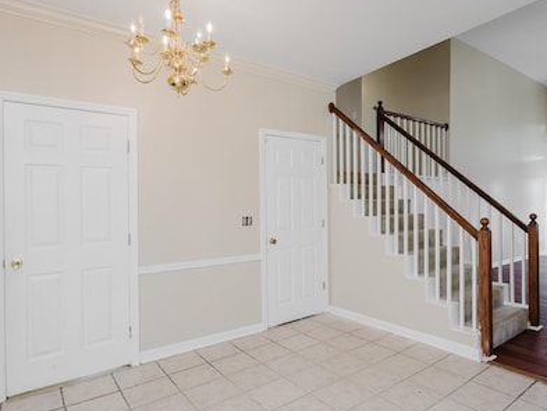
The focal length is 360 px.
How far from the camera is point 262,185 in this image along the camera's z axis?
3948 mm

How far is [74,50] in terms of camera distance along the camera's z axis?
124 inches

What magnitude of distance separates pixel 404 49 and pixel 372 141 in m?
1.00

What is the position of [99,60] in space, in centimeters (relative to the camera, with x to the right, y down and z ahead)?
(-136, -117, 324)

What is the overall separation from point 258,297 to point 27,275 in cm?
194

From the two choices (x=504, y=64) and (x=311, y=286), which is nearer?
(x=311, y=286)

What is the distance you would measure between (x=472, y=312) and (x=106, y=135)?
3.47 meters

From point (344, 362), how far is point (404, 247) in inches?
50.6

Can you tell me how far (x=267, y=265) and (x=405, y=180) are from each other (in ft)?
5.87

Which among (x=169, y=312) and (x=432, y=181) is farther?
(x=432, y=181)

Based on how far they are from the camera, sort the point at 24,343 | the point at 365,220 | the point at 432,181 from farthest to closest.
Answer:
the point at 432,181 > the point at 365,220 > the point at 24,343

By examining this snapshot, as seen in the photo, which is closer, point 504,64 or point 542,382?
point 542,382

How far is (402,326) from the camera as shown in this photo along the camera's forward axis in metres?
3.43

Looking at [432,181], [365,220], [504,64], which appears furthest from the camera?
[504,64]

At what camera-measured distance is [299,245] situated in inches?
166

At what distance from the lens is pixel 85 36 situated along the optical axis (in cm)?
320

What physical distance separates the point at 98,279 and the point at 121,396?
0.94m

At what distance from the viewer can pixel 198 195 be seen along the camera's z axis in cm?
360

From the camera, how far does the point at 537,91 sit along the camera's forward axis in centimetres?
727

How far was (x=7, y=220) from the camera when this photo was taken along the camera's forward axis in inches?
116

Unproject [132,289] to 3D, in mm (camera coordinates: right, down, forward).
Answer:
(-1157, 724, 3307)

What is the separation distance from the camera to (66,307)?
3097 millimetres

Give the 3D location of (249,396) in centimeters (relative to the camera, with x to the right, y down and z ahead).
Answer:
(-14, 138, 261)
